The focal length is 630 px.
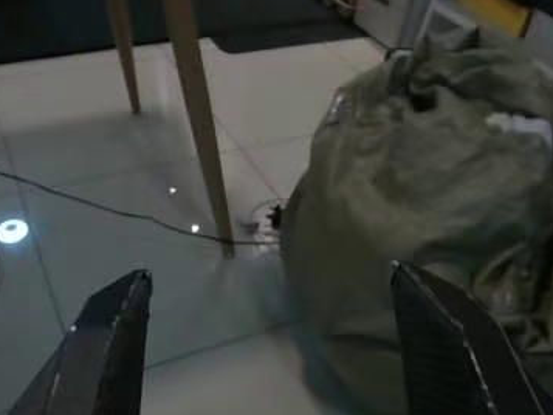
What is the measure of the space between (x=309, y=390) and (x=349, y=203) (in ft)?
1.122

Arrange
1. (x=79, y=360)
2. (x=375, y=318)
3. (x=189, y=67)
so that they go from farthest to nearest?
(x=189, y=67)
(x=375, y=318)
(x=79, y=360)

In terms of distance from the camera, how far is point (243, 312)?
1.166 m

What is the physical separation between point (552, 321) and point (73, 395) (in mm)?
776

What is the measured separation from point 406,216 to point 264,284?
0.445m

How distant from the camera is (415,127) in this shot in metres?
0.916

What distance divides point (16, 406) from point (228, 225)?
1177 mm

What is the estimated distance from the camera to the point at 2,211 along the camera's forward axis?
131.2 centimetres

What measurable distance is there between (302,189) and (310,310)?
20.0 cm

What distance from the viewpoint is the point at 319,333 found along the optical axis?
88.9 centimetres

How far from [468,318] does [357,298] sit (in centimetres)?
76.5

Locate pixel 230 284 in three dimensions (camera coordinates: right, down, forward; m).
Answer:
(-0.091, 0.148, 1.221)

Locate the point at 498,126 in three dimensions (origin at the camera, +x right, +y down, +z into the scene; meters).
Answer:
(0.297, -0.110, 0.883)

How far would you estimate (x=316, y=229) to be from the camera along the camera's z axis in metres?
0.918

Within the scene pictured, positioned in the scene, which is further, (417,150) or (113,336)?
(417,150)

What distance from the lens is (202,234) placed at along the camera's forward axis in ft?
4.340

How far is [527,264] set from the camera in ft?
2.649

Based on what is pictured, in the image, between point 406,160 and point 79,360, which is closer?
point 79,360

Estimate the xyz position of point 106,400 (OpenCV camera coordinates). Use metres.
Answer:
(-0.022, 0.024, 0.079)

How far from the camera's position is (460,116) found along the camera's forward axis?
907 mm

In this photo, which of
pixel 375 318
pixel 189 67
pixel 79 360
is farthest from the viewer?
pixel 189 67

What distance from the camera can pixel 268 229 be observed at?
1.360 m

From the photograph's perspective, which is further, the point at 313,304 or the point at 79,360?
the point at 313,304
